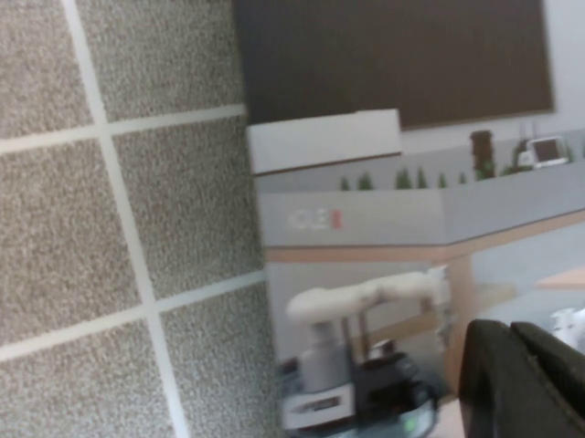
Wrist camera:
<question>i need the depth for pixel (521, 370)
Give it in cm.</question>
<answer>8.9 cm.</answer>
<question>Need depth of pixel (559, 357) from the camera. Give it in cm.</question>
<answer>9.5 cm.</answer>
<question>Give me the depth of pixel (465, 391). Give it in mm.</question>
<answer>113 mm.</answer>
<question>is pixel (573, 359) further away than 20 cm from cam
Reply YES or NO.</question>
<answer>NO.</answer>
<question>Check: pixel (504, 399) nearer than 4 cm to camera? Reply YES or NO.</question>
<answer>NO.</answer>
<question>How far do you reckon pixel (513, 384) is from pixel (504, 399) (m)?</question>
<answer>0.004 m.</answer>
